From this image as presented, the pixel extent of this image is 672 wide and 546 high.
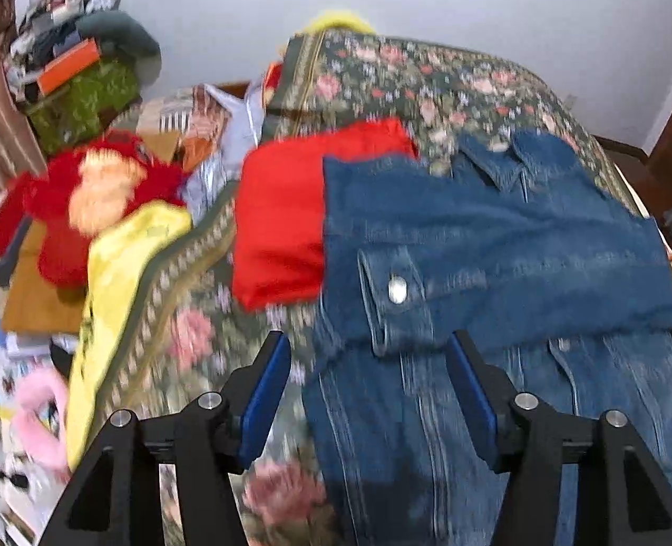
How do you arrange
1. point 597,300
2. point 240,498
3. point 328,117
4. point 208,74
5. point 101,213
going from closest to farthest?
1. point 240,498
2. point 597,300
3. point 101,213
4. point 328,117
5. point 208,74

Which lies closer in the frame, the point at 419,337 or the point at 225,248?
the point at 419,337

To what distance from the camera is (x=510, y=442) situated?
0.06 metres

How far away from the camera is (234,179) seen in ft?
1.48

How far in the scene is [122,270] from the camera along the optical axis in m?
0.32

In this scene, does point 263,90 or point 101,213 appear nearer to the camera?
point 101,213

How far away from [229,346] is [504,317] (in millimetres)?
259

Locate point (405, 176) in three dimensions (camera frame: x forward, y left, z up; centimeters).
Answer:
(34.2, -7.6, 10.7)

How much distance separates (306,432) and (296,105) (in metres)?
0.46

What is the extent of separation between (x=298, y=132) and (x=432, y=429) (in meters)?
0.47

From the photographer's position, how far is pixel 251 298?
325 mm

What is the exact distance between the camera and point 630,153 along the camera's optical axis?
1425 mm

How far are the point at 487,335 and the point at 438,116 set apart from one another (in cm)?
43.8

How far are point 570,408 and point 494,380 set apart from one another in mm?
204

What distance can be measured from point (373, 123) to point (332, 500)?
0.44 meters

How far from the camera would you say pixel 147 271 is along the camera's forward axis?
0.30 m

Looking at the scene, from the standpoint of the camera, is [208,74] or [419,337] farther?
[208,74]

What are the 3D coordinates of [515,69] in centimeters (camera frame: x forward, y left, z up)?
(57.8, -42.5, 49.3)

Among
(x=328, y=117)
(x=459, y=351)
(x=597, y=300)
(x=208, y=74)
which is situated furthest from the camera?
(x=208, y=74)

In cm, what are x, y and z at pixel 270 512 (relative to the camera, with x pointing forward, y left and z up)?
(19.8, 5.6, -18.5)

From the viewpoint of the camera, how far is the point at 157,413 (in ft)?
0.76

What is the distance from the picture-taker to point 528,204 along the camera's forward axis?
0.32 metres

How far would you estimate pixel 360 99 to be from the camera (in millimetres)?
484
